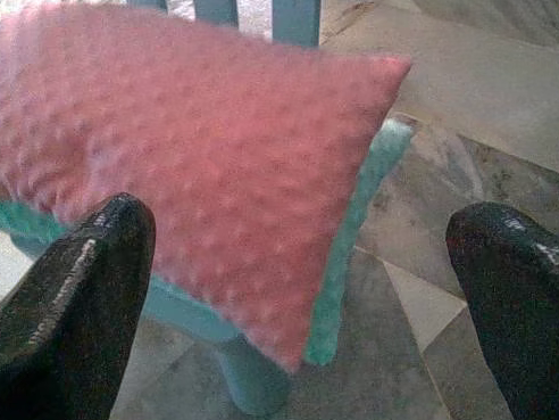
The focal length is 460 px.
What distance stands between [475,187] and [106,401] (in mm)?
835

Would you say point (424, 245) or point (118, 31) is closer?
point (118, 31)

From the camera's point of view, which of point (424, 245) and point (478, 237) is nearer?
point (478, 237)

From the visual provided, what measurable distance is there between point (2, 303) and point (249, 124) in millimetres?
255

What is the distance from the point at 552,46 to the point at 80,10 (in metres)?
0.947

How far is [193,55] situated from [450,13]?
890mm

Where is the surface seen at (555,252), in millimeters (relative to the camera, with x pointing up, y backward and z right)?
(-7, -74, 43)

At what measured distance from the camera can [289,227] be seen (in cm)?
28.2

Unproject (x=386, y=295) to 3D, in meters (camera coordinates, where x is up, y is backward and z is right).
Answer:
(-0.133, -0.733, 0.168)

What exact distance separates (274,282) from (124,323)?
19.7 cm

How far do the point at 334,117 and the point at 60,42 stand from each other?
237 mm

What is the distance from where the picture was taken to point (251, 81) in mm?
334

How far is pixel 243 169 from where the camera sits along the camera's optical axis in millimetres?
295

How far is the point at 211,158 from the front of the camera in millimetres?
299

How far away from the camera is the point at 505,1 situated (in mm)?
1044

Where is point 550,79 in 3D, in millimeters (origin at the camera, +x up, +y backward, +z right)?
(260, -919, 539)

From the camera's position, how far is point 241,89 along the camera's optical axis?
32.8 centimetres

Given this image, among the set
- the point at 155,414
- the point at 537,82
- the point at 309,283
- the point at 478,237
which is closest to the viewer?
the point at 478,237

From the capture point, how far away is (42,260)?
0.243 ft

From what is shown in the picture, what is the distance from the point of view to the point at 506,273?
0.082 m

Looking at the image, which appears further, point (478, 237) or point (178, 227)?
point (178, 227)

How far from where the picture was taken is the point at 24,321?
6.0cm

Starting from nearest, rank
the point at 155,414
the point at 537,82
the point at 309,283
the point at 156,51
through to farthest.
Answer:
the point at 309,283
the point at 156,51
the point at 155,414
the point at 537,82
